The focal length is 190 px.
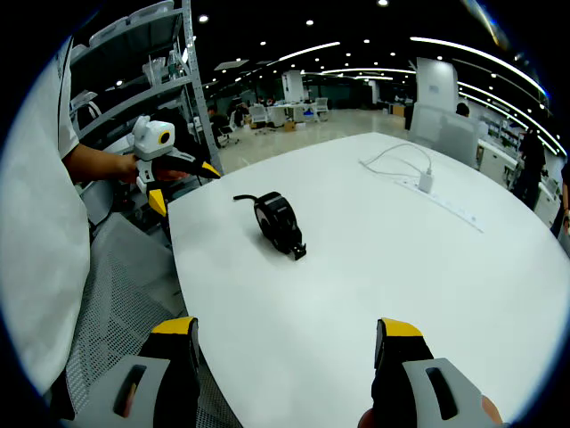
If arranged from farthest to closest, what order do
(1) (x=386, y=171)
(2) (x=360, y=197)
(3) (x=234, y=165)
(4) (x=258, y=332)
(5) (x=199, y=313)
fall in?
(3) (x=234, y=165), (1) (x=386, y=171), (2) (x=360, y=197), (5) (x=199, y=313), (4) (x=258, y=332)

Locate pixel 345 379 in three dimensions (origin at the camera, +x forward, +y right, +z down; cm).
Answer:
(15.0, 6.3, 16.8)

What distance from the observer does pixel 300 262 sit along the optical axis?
0.289 m

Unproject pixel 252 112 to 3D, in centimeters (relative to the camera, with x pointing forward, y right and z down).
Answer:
(422.8, -92.5, -298.9)

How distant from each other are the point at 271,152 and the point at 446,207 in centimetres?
279.7

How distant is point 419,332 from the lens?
0.244 ft

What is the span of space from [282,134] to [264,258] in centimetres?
398.8

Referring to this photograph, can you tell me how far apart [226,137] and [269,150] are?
212.1 cm

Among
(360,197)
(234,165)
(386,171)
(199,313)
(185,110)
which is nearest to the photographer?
(199,313)

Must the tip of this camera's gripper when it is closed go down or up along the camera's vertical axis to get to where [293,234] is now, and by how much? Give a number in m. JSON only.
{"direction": "up", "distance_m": 0.051}

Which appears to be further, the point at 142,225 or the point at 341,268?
the point at 142,225

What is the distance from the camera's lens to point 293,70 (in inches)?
164.50

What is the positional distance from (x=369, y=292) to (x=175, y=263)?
0.377 metres

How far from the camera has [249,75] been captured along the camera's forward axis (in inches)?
169.12

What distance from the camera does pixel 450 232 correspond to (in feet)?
0.924

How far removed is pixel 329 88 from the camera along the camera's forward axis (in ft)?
15.024

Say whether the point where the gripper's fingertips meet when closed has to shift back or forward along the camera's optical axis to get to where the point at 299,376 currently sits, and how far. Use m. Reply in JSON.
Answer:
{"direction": "forward", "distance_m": 0.036}

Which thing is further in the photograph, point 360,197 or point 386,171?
point 386,171

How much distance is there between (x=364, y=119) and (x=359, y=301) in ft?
16.798

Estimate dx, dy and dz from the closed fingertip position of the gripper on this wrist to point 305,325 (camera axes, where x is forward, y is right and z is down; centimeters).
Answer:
(8.6, 1.8, 6.0)

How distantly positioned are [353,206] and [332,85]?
6.113 meters

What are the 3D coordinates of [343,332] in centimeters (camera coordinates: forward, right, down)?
(19.6, 6.7, 12.7)

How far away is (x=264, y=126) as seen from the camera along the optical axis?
446.8 cm

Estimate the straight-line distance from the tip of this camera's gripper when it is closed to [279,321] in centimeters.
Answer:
11.2

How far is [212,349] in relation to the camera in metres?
0.192

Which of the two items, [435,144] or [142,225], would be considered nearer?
[435,144]

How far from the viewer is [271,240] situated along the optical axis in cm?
32.4
